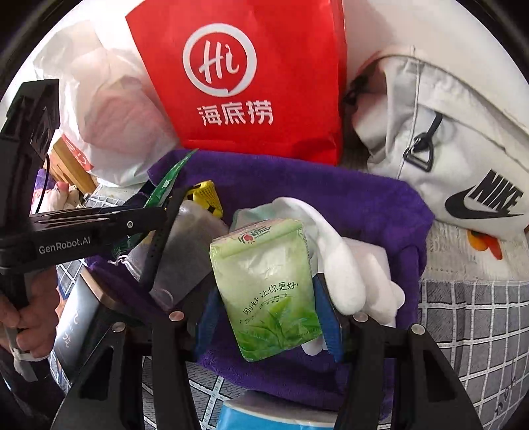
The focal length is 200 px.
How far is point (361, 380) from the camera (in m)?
0.04
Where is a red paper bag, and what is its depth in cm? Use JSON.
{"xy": [245, 76], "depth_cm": 15.7}
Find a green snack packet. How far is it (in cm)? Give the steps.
Position in the image: (261, 268)
Edges: (223, 300), (311, 276)
Apparent size = sqrt((311 - 223)**2 + (300 - 276)**2) = 91 px
Real size ~ 4.7 cm
Distance = focal length * real size / apparent size = 200 * 4.7 / 91 = 10.3 cm
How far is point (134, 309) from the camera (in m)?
0.14
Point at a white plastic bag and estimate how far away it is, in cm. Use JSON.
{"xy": [114, 127], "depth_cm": 20.5}
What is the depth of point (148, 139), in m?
0.25
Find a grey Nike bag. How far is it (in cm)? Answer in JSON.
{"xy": [428, 132], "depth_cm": 13.4}
